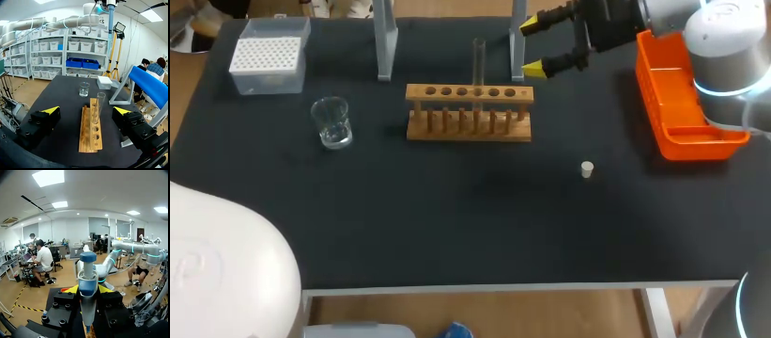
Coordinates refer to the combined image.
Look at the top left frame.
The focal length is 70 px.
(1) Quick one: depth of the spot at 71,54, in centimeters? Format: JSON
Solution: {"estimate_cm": 225.8}
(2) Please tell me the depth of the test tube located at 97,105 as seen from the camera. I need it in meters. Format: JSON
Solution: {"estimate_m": 0.189}
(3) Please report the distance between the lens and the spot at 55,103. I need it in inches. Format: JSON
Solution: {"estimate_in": 16.0}
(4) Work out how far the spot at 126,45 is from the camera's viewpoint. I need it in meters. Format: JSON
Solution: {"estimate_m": 1.984}
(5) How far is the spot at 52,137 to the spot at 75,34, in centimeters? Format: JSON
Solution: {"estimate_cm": 205.0}
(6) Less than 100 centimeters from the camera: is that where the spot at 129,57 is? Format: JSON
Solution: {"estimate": false}
